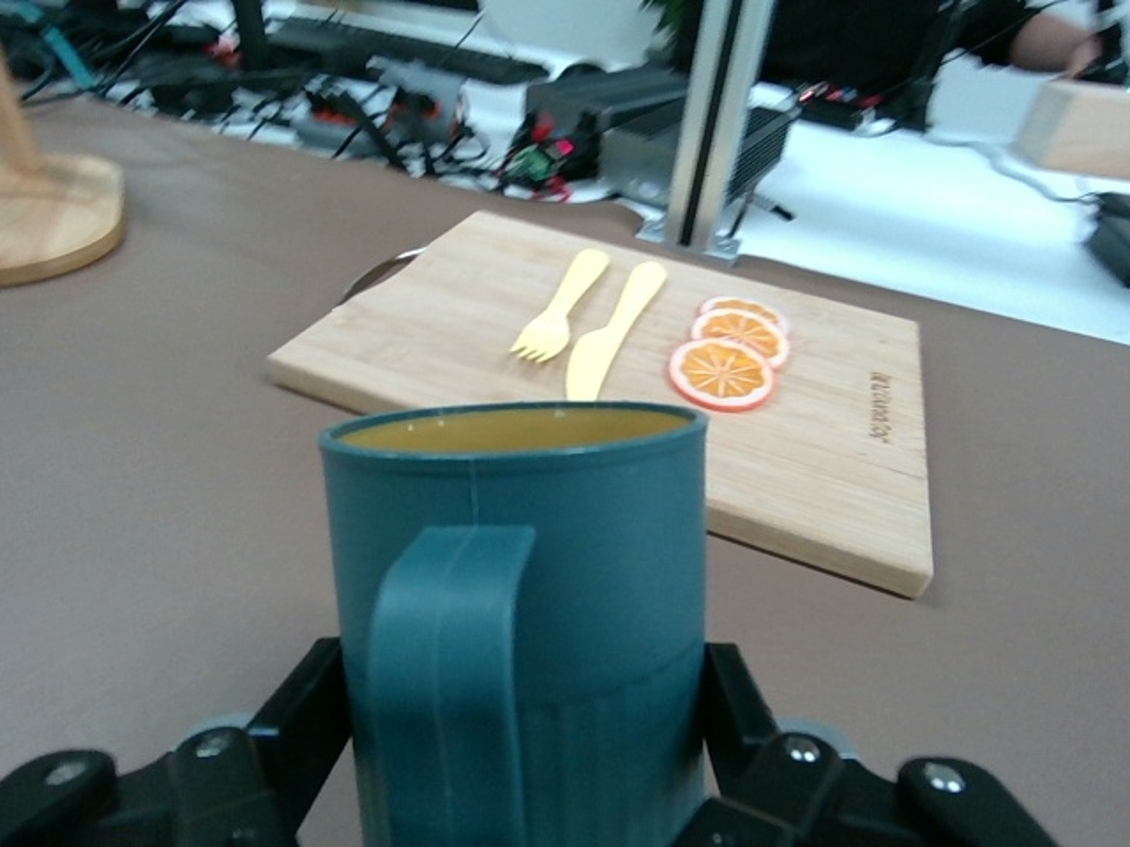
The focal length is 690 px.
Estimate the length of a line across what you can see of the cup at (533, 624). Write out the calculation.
Real span ≈ 6.6 cm
Edges: (341, 624), (703, 624)
Span in pixels = 703 - 341 = 362 px
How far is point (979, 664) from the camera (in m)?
0.26
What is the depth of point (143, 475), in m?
0.30
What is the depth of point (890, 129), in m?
0.99
